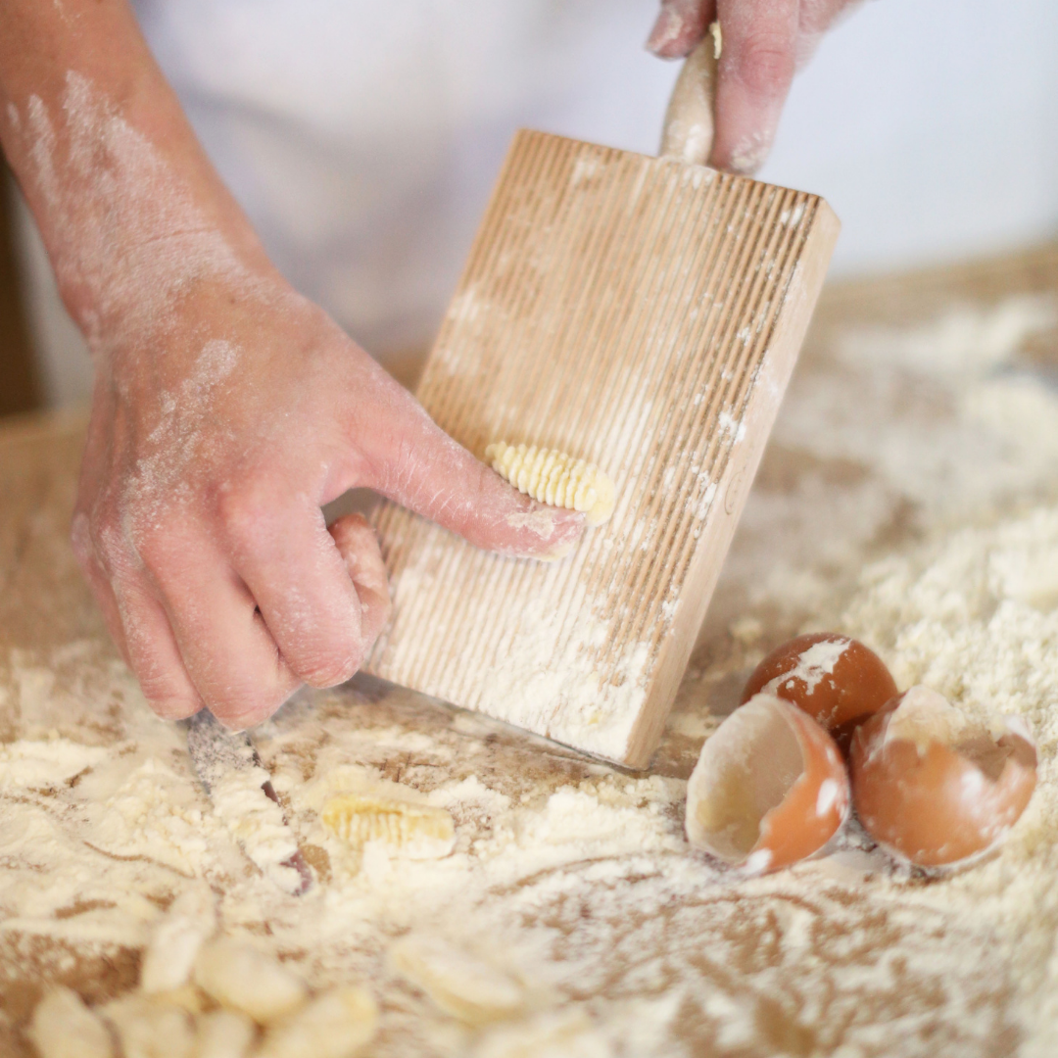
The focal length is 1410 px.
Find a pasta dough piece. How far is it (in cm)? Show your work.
Position in the image: (457, 980)
Edges: (391, 946), (521, 1012)
Size in the image = √((521 - 391)² + (1012 - 946)²) = 146 px
True size ≈ 3.1 cm
Distance from the camera = focal length · true size / size in the image = 1410 · 3.1 / 146 = 29.9 cm
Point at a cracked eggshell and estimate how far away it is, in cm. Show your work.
Position in the image: (939, 779)
Edges: (853, 772), (1034, 785)
Size in the image = √((1034 - 853)² + (785 - 772)²) = 181 px
True size ≈ 4.0 cm
Distance from the camera = focal length · true size / size in the image = 1410 · 4.0 / 181 = 31.2 cm
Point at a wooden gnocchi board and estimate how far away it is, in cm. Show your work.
Position in the image: (621, 391)
Edges: (515, 724), (679, 163)
Size in the image = √((679 - 515)² + (724 - 163)²) = 584 px
True size ≈ 14.3 cm
Distance from the camera = focal length · true size / size in the image = 1410 · 14.3 / 584 = 34.5 cm
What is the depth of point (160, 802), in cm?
33.1
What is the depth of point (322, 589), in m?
0.324
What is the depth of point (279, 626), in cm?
32.7
